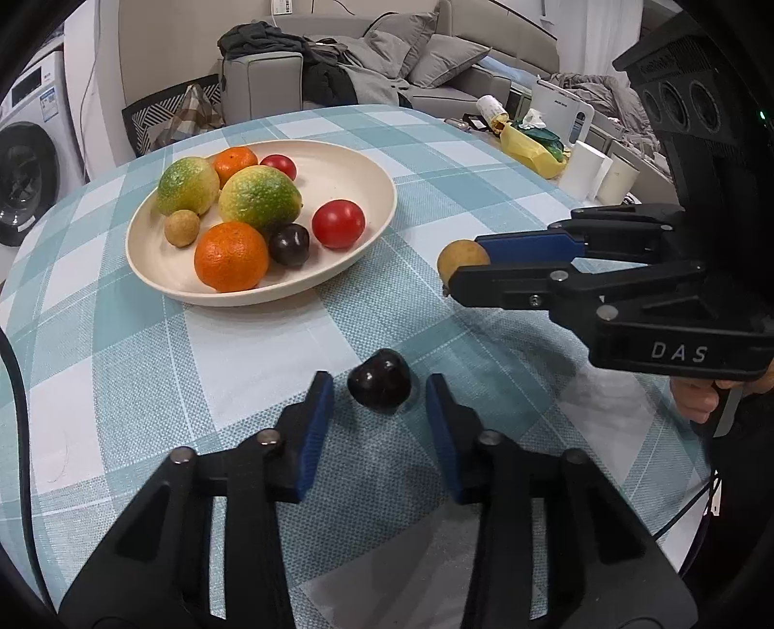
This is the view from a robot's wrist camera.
What are the coordinates, in mm, of the dark plum in a camera-centered frame with axes x right, y down, z forward?

1, 33, 113

